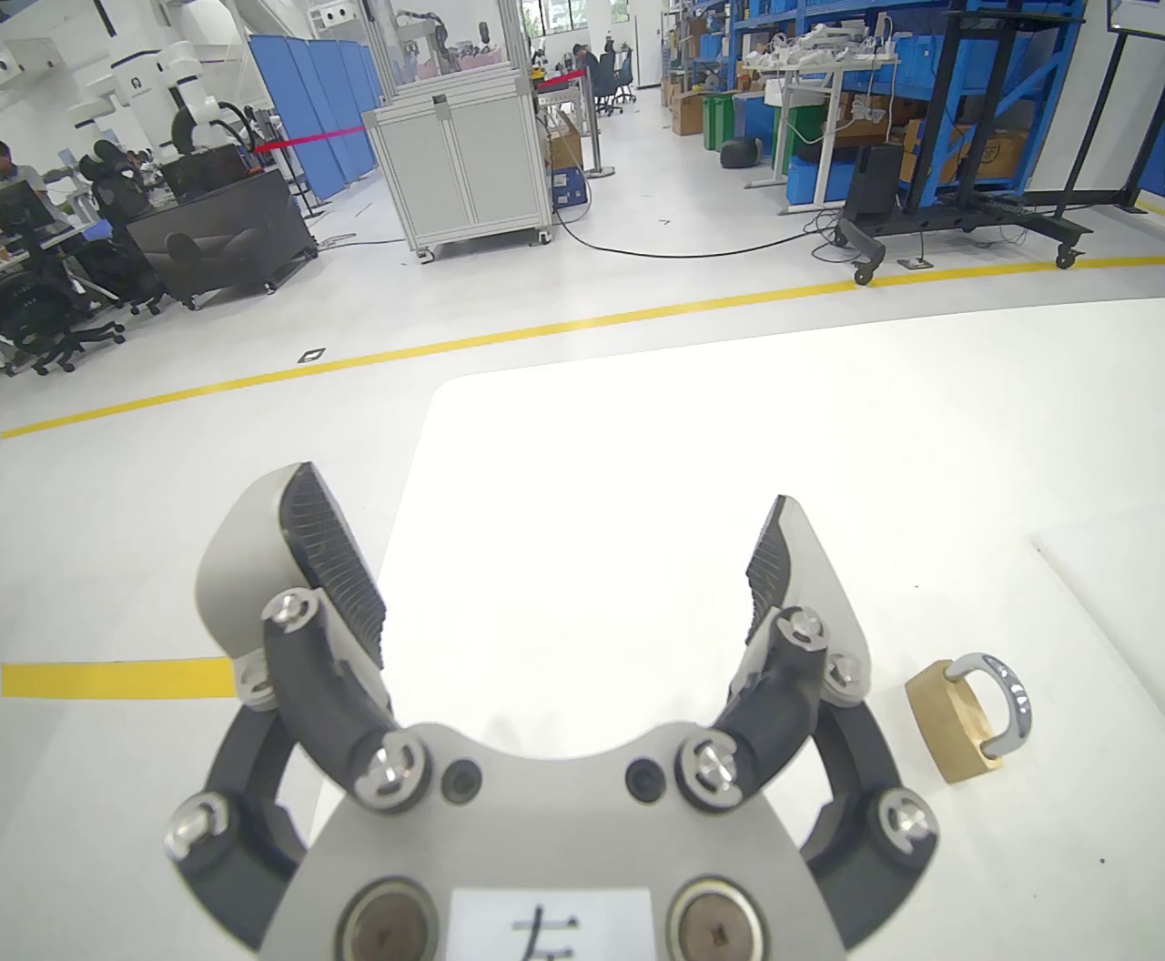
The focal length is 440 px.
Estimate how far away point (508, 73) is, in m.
2.22
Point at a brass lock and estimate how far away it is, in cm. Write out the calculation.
Location: (952, 722)
Opposite edges: (953, 661), (996, 768)
Apparent size = sqrt((996 - 953)^2 + (768 - 661)^2) = 115 px
Actual size: about 4.8 cm
Distance = focal length * actual size / apparent size = 440 * 4.8 / 115 = 18.4 cm
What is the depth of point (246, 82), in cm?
470.9
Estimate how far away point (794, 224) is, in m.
2.39
